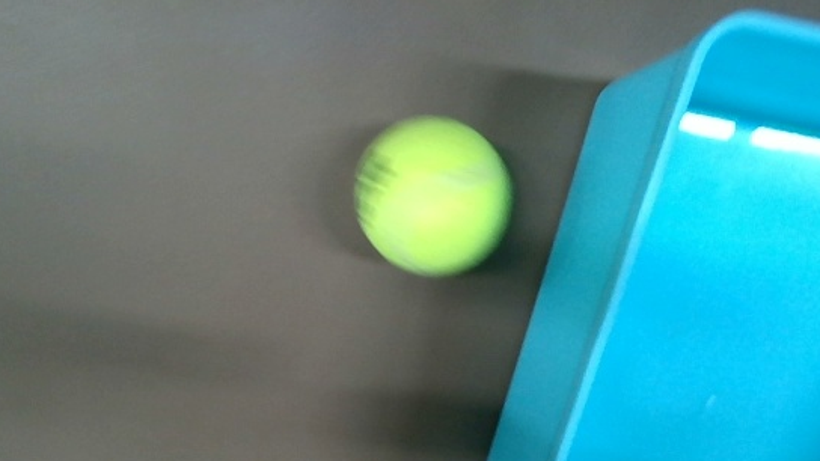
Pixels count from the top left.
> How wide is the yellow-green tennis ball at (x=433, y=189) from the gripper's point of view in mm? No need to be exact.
65 millimetres
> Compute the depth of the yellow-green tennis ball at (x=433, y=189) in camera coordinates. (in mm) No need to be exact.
Maybe 224 millimetres.
